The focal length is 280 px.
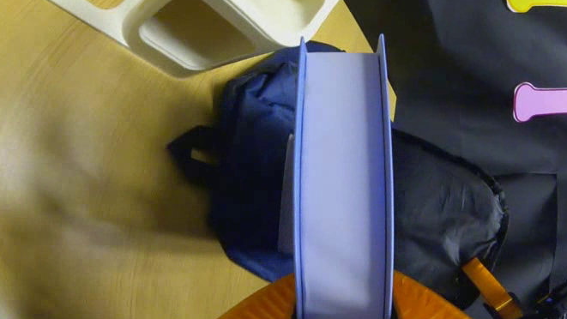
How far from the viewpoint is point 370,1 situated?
0.430m

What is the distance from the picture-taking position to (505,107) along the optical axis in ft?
1.658

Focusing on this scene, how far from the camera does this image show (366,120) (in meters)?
0.105

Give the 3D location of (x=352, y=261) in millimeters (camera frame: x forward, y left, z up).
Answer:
(96, -25, -45)

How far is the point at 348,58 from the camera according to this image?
4.44 inches

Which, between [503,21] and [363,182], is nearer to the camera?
[363,182]

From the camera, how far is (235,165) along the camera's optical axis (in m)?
0.275

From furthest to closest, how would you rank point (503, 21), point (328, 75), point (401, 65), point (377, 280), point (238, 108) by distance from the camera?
1. point (401, 65)
2. point (503, 21)
3. point (238, 108)
4. point (328, 75)
5. point (377, 280)

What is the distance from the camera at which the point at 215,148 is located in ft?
0.953

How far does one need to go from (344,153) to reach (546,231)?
107.1 centimetres

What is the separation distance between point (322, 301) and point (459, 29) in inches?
22.67

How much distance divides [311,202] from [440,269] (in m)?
0.190

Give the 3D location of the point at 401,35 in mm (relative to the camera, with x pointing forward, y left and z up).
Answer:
(489, -237, 308)

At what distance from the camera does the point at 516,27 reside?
31.7 cm

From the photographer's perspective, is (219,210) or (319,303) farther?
(219,210)

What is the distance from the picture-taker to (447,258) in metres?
0.200

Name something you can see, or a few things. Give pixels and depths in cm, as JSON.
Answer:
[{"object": "schoolbag", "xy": [246, 165], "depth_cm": 27.8}, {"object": "book", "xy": [340, 207], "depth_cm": 10.1}]

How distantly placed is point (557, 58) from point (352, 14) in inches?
18.65
